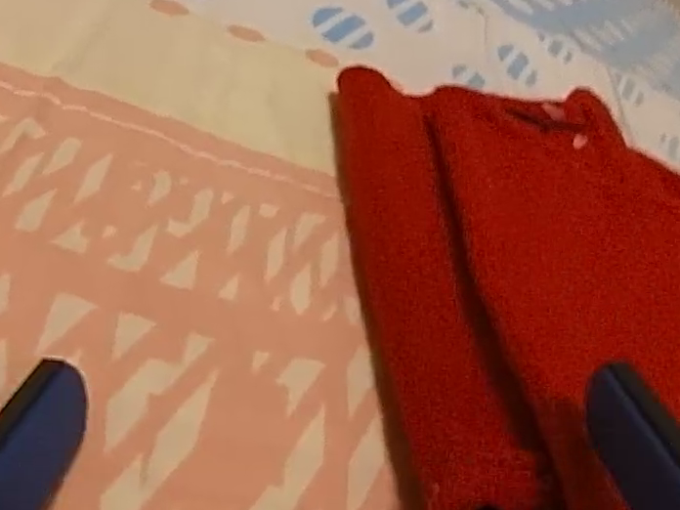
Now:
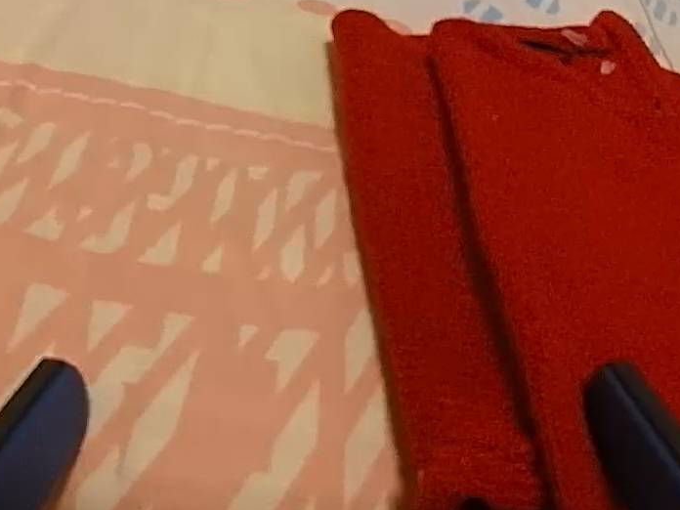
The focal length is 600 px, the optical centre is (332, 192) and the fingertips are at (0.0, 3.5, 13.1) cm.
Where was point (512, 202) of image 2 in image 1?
[504, 257]
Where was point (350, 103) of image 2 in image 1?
[354, 153]
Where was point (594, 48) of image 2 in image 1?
[570, 122]
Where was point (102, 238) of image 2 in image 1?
[125, 257]
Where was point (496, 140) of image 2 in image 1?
[490, 200]
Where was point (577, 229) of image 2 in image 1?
[552, 290]
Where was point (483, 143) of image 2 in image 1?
[479, 201]
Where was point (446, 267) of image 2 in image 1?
[447, 310]
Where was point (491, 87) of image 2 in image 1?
[485, 152]
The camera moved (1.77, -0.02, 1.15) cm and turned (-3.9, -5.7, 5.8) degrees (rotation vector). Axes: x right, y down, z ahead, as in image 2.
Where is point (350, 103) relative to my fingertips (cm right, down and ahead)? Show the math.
In image 1: (354, 153)
Lens distortion: small
With the camera's turn undone = (354, 153) rotated by (3.9, 5.7, -5.8) degrees = (408, 106)
Disparity in x = 408 − 350 = 58 px
Pixels from centre = 408 − 332 = 76 px
Depth = (focal length × move right − pixels from centre × move ahead) / disparity = (600 × 1.77 − 76 × 1.15) / 58 = (1062 − 87.4) / 58 = 974.6 / 58 = 16.8 cm
Right of the camera = (x − centre x) × depth / focal length = (350 − 332) × 16.8 / 600 = 0.5 cm
Down from the camera = (y − centre y) × depth / focal length = (103 − 192) × 16.8 / 600 = -2.5 cm
Offset = (right, down, depth) − fingertips = (0.5, -2.5, 16.8) − (0.0, 3.5, 13.1) = (0.5, -6.0, 3.7) cm
Is that point where the fingertips would close? no
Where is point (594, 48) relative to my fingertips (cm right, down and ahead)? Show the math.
In image 1: (570, 122)
Lens distortion: too large to triangulate
Estimated depth ≈ 24.0 cm
Right of the camera ≈ 11.5 cm
Down from the camera ≈ -6.3 cm
Offset = (right, down, depth) − fingertips = (11.5, -6.3, 24.0) − (0.0, 3.5, 13.1) = (11.5, -9.8, 10.9) cm
Is that point where the fingertips would close? no
